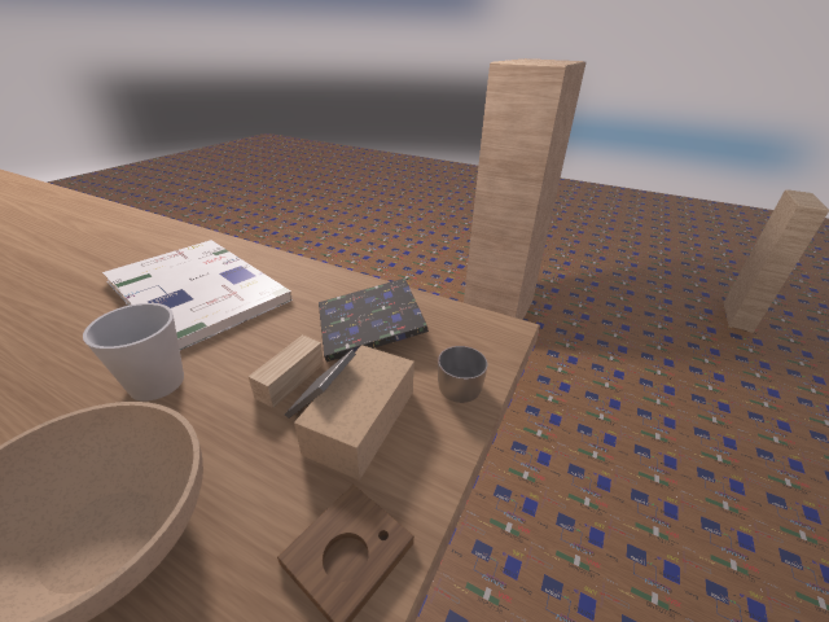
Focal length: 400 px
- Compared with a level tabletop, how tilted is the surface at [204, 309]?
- 0 degrees
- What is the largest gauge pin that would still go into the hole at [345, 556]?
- 3.2 cm
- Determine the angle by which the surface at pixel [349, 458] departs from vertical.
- 0 degrees
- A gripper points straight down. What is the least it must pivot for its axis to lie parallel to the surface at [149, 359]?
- 8 degrees
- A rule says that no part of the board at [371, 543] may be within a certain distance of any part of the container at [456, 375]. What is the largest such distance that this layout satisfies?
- 13.1 cm
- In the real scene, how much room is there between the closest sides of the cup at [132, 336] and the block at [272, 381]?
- 7.9 cm
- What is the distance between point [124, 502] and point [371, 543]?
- 19.6 cm
